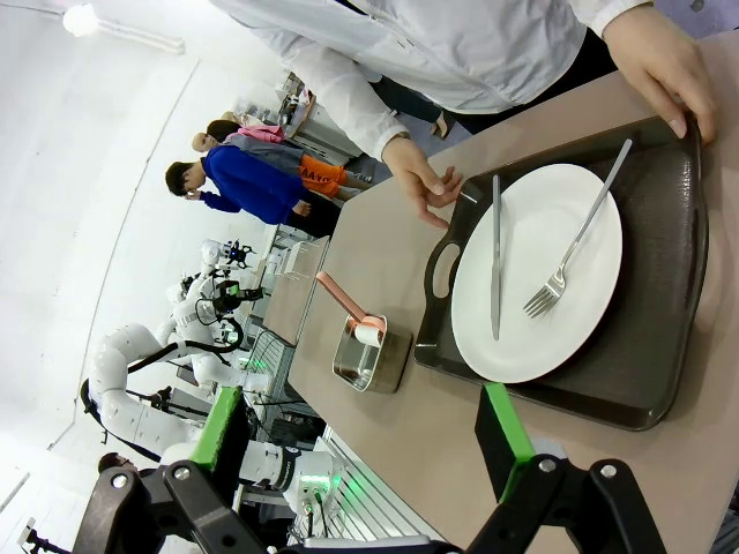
Question: Distance between the spot at pixel 663,334 and the spot at pixel 169,472 please
[meters]
Answer: ~0.36 m.

Question: Distance between the spot at pixel 236,109 and the tray seen at 664,335 please
[meters]
Answer: ~5.12 m.

Question: Distance between the spot at pixel 101,174 and the spot at pixel 71,143 please
[meters]
Answer: ~0.58 m.

Question: Distance between the spot at pixel 44,275 and the spot at pixel 718,315 please
[meters]
Answer: ~5.22 m.

Question: Depth check: is the spot at pixel 718,315 in front of the tray seen at 664,335 from the camera's point of view? Yes or no?
Answer: Yes.

Question: Tell me which of the spot at pixel 71,143 and the spot at pixel 663,334 sits nearer to the lens.
Answer: The spot at pixel 663,334.

Question: How far does the spot at pixel 101,174 lie from the point of view of this shot? [meters]
Answer: ~3.92 m.

